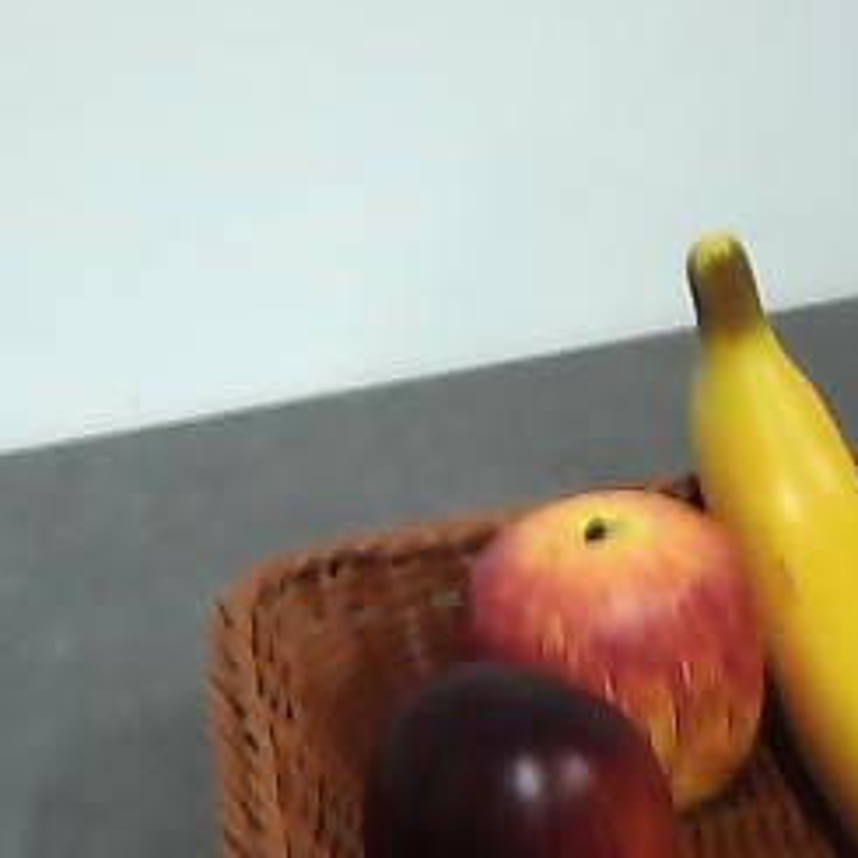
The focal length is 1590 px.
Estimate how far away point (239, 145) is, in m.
0.684
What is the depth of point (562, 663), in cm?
34.7
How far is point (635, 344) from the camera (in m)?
0.735
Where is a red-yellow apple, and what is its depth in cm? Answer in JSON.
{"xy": [614, 586], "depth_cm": 35.0}
